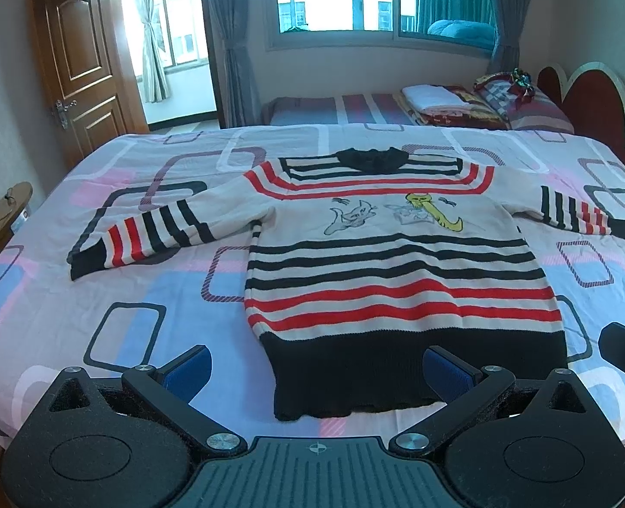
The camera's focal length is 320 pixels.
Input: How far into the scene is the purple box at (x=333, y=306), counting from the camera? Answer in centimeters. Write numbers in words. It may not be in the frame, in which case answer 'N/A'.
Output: N/A
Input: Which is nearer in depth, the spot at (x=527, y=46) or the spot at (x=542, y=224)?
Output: The spot at (x=542, y=224)
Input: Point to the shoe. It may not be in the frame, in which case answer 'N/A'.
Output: N/A
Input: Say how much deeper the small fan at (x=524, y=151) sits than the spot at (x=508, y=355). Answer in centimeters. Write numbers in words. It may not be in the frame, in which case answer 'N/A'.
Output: N/A
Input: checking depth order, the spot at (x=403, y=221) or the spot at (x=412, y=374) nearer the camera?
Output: The spot at (x=412, y=374)
